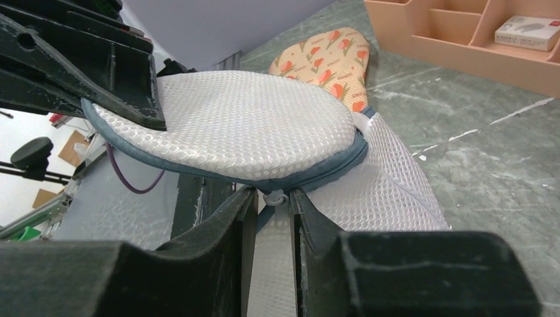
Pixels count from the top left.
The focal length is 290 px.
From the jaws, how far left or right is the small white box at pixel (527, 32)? right 10.3 inches
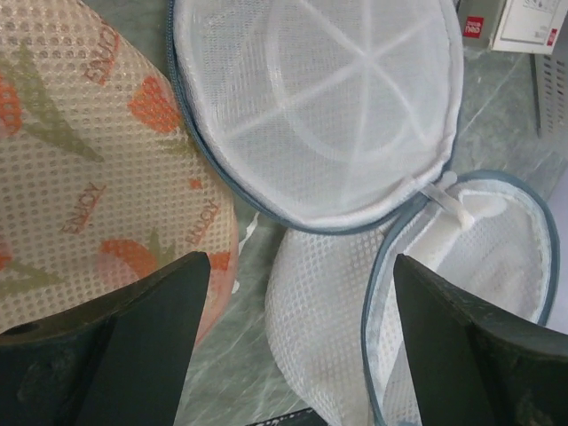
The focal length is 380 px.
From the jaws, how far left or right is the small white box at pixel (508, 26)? right 5.2 inches
